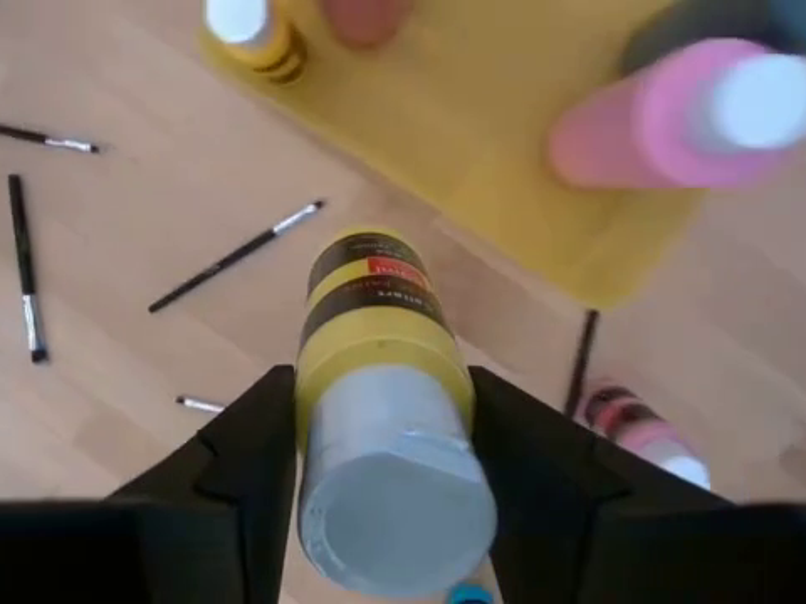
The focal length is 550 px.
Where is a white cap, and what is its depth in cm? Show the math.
Pixel: (395, 517)
Endpoints: (304, 480), (486, 480)
Size in pixels = 486 − 304 = 182 px
Actual size ≈ 2.5 cm
Distance = focal length × actual size / size in pixels = 550 × 2.5 / 182 = 7.6 cm
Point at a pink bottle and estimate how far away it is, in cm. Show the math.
Pixel: (694, 124)
Endpoints: (688, 47), (688, 187)
Size in pixels = 187 − 47 = 140 px
Actual size ≈ 4.6 cm
Distance = focal length × actual size / size in pixels = 550 × 4.6 / 140 = 18.1 cm
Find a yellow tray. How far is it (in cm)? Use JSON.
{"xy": [440, 106], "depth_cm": 32.2}
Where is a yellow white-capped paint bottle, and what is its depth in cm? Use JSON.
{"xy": [254, 31], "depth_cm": 23.2}
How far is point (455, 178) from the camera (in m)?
0.33
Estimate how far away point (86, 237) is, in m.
0.37
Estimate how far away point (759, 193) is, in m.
0.31
